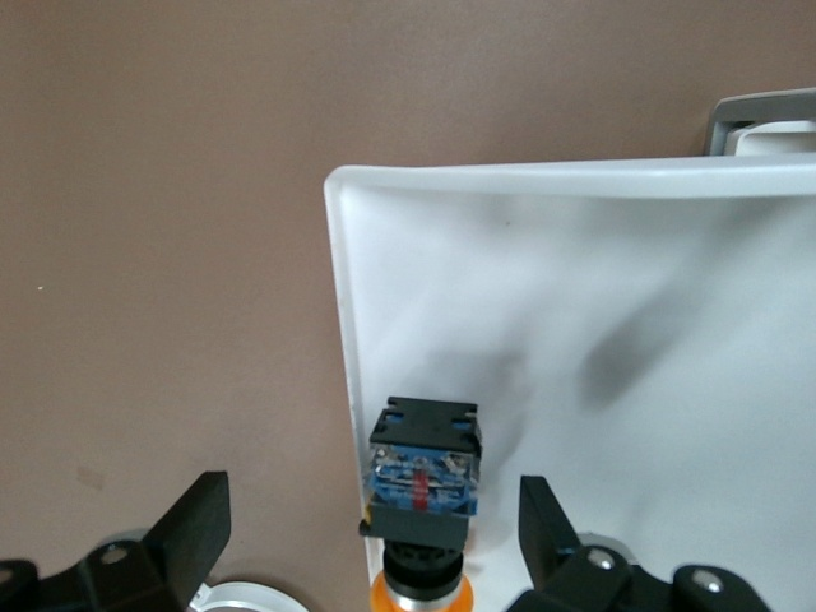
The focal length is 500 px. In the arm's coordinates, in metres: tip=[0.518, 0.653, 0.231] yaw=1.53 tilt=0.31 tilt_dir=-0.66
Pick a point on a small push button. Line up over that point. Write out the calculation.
Small push button: at (422, 478)
Going straight down, the gripper lands at: (381, 479)
Gap right in the picture ≈ 0.014 m
Gap up in the picture ≈ 0.001 m
Picture right, in the arm's axes = (cos(yaw), sin(yaw)) = (cos(1.53), sin(1.53)) = (0.041, 0.999)
Picture up, in the arm's axes = (-sin(yaw), cos(yaw)) = (-0.999, 0.041)
Move = gap right · picture right + gap up · picture up = 0.014 · (0.041, 0.999) + 0.001 · (-0.999, 0.041) = (0.000, 0.014) m
Target = tip + move = (0.518, 0.653) + (0.000, 0.014) = (0.518, 0.667) m
Distance to move = √(0.000² + 0.014²) = 0.014 m
Lined up to begin with (within 0.02 m)? 0.014 < 0.02, so yes
